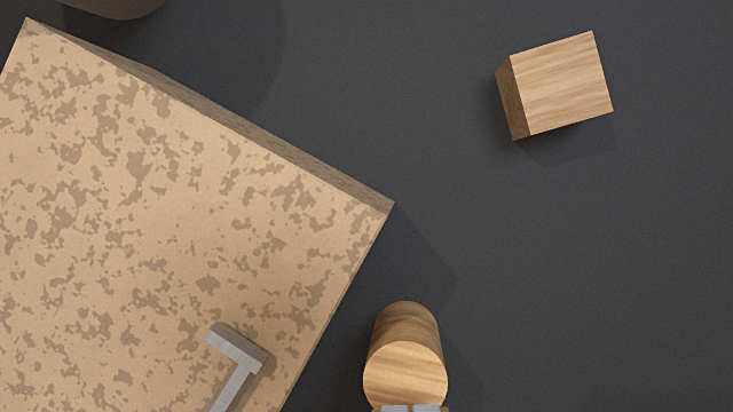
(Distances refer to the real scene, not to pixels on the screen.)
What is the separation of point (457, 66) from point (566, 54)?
0.04m

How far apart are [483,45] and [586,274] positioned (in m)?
0.09

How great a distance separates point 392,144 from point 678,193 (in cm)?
10.7

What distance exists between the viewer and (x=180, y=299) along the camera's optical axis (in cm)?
12.4

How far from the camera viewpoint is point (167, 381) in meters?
0.13

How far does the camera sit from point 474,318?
18.2cm

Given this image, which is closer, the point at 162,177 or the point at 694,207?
the point at 162,177

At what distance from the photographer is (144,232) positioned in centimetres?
12.4

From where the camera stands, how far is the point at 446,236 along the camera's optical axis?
18.1 centimetres

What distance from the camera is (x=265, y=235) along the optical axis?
0.12 meters

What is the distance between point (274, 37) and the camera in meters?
0.18

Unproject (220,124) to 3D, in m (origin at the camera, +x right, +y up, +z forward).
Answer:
(-0.038, 0.021, 0.121)

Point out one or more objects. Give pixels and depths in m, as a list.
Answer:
- hex key [237, 371]: 0.118 m
- cylinder [404, 358]: 0.140 m
- box [156, 237]: 0.124 m
- cube [553, 86]: 0.149 m

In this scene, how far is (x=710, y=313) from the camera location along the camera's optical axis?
0.17 metres

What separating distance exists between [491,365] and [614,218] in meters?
0.07

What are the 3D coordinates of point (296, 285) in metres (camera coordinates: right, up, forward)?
(-0.018, -0.021, 0.121)

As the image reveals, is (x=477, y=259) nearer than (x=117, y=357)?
No
